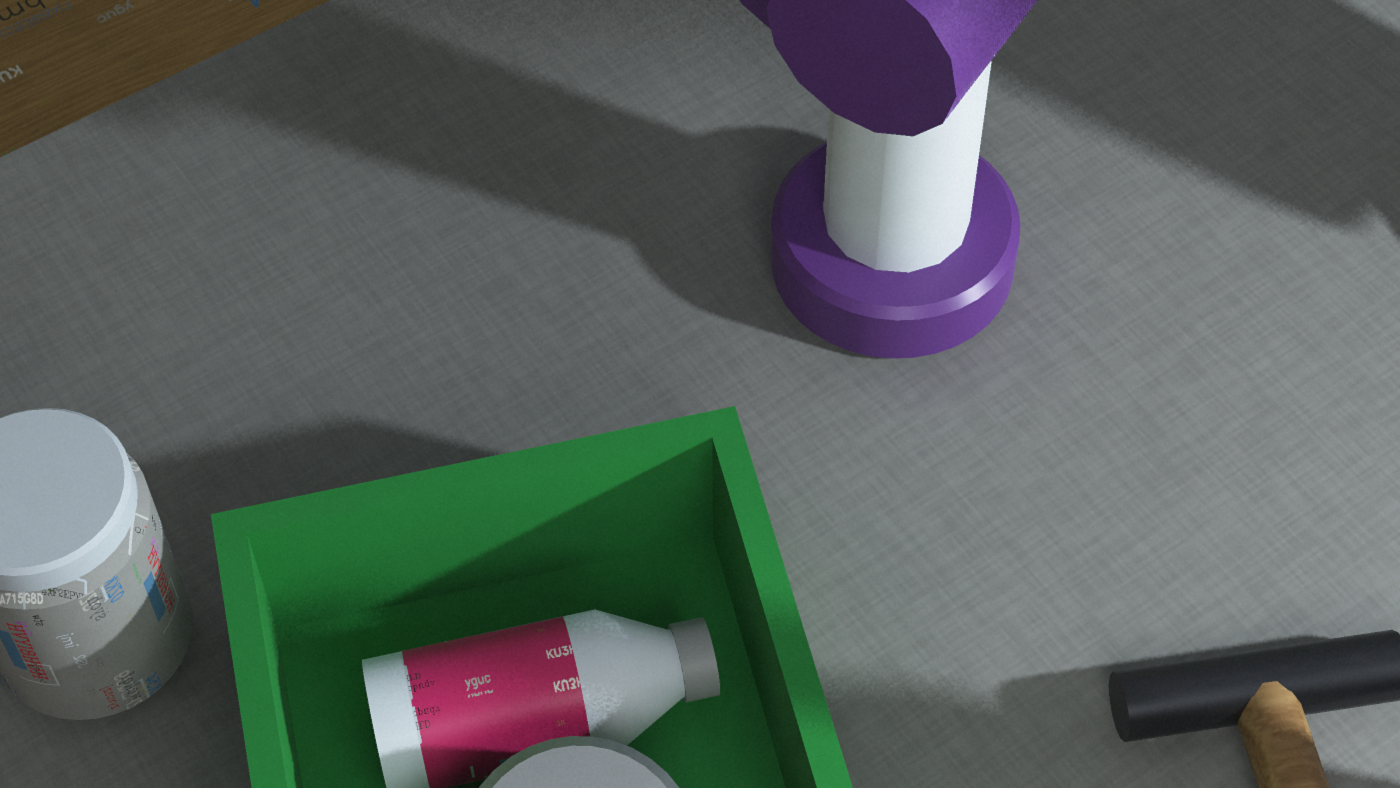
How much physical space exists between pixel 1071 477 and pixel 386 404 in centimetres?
28.7

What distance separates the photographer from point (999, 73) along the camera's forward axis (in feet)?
3.60

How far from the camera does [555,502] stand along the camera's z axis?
903 millimetres

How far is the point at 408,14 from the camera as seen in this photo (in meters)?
1.12

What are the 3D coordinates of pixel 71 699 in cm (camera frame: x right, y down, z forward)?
(-23.6, 11.5, 89.0)

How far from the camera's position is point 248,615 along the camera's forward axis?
85.0cm

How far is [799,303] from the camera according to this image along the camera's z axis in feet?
3.29

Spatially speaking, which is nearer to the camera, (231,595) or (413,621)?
(231,595)

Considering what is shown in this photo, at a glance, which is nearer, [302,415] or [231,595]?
[231,595]

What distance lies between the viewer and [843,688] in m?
0.92

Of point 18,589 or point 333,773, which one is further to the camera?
point 333,773

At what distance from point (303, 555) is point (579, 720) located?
0.12 metres

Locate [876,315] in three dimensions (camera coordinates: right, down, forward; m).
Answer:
(0.073, -0.032, 0.979)

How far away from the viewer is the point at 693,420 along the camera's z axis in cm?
89.7

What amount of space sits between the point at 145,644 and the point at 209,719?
4.5 centimetres

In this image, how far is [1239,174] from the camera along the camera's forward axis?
41.81 inches

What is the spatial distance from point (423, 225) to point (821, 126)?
18.7cm

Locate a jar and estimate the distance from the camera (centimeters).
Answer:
(83, 571), 83.2 centimeters
